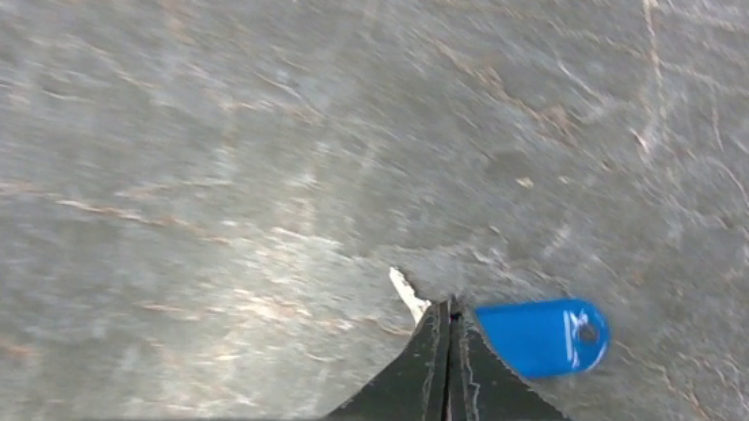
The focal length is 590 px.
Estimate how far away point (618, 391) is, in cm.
17.4
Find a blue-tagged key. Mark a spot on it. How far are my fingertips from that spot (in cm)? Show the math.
Where the fingertips would meet: at (449, 316), depth ≈ 15.0 cm
Blue-tagged key: at (548, 336), depth ≈ 16.9 cm
Ahead = object depth - fingertip depth = 16.9 - 15.0 = 1.9 cm
Right of the fingertips ≈ 2.8 cm
Down from the fingertips ≈ 0.8 cm
Straight-line distance = sqrt(ahead^2 + right^2 + down^2) = sqrt(1.9^2 + 2.8^2 + 0.8^2) = 3.5 cm
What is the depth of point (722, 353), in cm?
17.4
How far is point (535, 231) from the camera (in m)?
0.178
